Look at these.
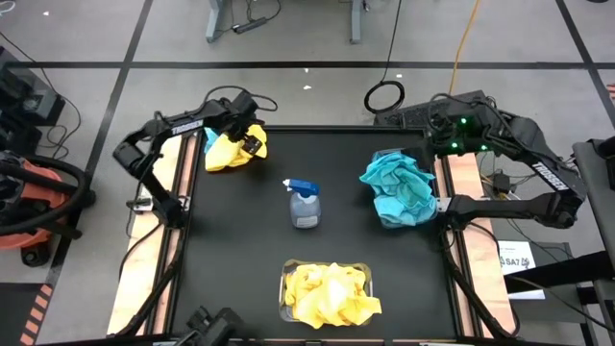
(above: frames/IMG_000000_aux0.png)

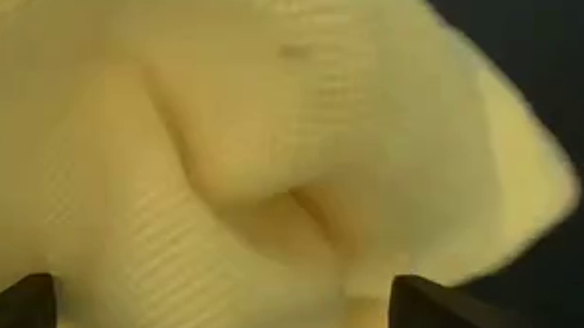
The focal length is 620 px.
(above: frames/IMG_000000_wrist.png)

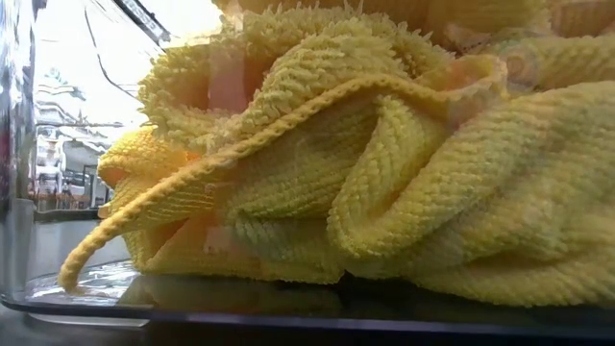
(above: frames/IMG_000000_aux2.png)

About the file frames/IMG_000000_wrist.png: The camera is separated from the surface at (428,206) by 13 cm.
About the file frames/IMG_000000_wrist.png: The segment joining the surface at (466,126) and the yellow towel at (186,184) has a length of 6 cm.
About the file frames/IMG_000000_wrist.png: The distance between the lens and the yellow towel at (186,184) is 11 cm.
